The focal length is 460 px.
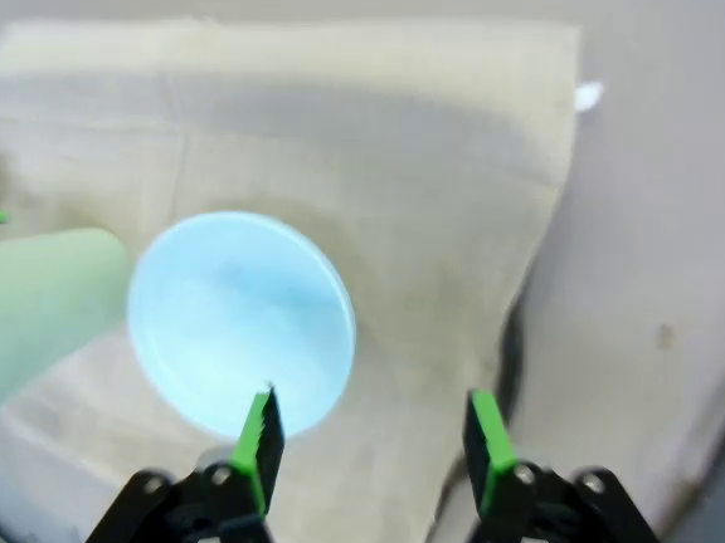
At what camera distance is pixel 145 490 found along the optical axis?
0.09 metres

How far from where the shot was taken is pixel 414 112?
204 mm

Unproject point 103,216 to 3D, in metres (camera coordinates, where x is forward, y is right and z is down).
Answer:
(0.259, -0.165, -0.036)

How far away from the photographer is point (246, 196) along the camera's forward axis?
0.24 meters

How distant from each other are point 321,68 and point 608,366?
0.736 feet

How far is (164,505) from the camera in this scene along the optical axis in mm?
87

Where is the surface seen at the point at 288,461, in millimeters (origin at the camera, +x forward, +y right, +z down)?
(271, -47, 121)

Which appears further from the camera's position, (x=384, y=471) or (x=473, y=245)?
(x=384, y=471)

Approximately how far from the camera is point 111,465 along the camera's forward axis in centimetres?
29.3

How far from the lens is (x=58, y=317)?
183 millimetres

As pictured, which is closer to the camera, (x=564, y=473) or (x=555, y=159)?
(x=555, y=159)

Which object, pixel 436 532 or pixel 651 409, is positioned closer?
pixel 651 409

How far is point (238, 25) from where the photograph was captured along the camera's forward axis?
22.3 cm

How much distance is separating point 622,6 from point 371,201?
0.17m

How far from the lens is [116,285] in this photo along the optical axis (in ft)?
0.79

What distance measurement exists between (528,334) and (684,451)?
5.99 inches

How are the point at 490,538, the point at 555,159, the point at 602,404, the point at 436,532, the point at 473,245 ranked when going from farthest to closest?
the point at 436,532 > the point at 602,404 > the point at 473,245 > the point at 555,159 > the point at 490,538

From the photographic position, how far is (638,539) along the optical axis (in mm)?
71

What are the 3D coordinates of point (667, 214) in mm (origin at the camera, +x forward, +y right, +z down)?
(207, 164, -32)

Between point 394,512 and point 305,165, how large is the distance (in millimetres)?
211

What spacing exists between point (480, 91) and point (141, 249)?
8.32 inches

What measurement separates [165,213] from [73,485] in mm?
308

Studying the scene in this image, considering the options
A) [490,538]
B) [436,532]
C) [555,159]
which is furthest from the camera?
[436,532]
